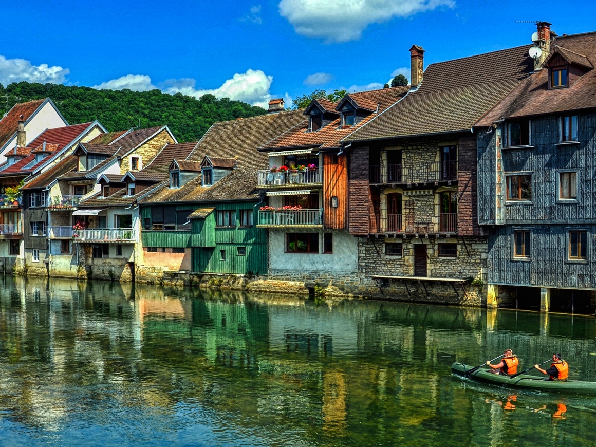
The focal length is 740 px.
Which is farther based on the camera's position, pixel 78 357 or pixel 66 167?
pixel 66 167

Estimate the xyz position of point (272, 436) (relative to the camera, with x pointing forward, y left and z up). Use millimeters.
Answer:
(18407, 640, -5347)

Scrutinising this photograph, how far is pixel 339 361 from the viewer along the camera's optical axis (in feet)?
89.3

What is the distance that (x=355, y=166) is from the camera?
45.2 metres

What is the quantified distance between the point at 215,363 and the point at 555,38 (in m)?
29.4

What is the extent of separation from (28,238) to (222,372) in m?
47.3

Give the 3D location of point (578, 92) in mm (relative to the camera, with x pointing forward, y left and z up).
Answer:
(38129, -14053, 6574)

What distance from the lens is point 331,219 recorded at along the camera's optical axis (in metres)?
46.2

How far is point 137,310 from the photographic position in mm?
42235

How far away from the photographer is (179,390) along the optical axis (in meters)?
23.0

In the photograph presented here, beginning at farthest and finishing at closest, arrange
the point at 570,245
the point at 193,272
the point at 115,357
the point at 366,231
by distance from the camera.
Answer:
1. the point at 193,272
2. the point at 366,231
3. the point at 570,245
4. the point at 115,357

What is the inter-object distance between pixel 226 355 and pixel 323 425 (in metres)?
9.92

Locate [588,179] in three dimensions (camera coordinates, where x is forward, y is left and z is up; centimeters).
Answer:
(3640, -1396, 212)

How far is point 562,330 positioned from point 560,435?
15.7 meters

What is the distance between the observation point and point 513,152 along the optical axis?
39.0 meters

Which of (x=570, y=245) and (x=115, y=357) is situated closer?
(x=115, y=357)

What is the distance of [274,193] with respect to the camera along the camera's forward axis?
4902cm

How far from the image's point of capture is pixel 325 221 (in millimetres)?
46402

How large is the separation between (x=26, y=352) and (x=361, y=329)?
14836mm

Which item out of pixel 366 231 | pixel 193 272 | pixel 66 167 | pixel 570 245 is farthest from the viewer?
pixel 66 167

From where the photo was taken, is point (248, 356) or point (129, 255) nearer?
point (248, 356)

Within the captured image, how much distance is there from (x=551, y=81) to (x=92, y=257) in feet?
130

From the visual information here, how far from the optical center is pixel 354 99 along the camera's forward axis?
48014 mm
